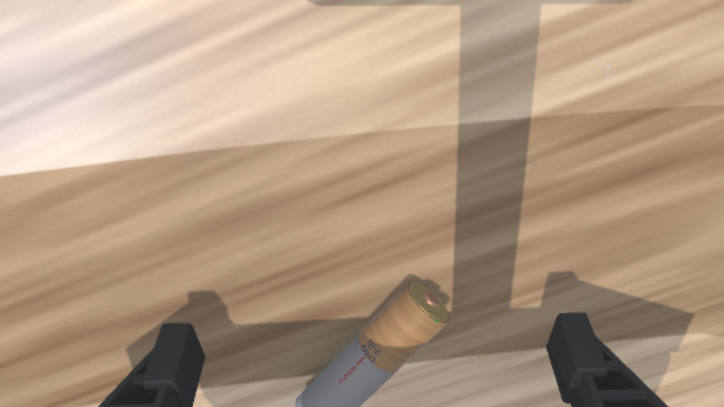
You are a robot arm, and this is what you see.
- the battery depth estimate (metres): 0.132
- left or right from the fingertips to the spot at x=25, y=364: left
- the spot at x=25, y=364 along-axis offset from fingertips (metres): 0.006
